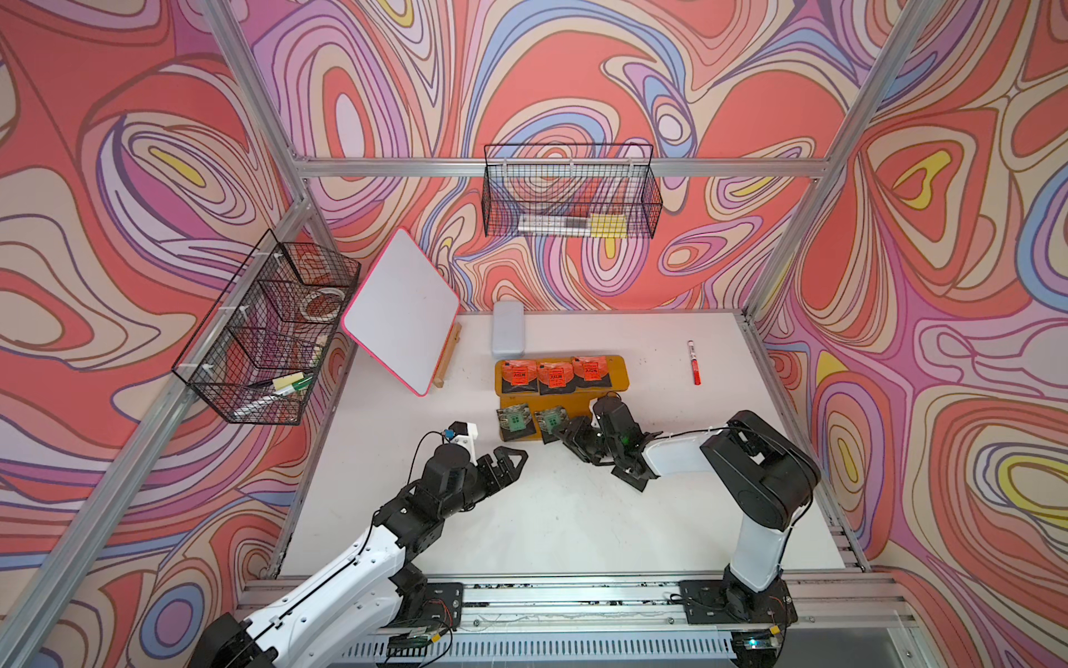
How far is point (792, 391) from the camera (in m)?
1.08
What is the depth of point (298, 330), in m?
0.95
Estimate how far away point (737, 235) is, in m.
1.07
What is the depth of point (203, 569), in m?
0.68
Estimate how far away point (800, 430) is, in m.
1.03
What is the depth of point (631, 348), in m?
1.14
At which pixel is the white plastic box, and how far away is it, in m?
(509, 316), 1.193 m
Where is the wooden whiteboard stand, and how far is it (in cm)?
(449, 358), 105.4 cm
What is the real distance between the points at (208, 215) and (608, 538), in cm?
94.5
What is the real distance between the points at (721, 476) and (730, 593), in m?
0.27
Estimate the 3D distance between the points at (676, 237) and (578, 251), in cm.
26.1
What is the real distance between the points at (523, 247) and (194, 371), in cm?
74.7
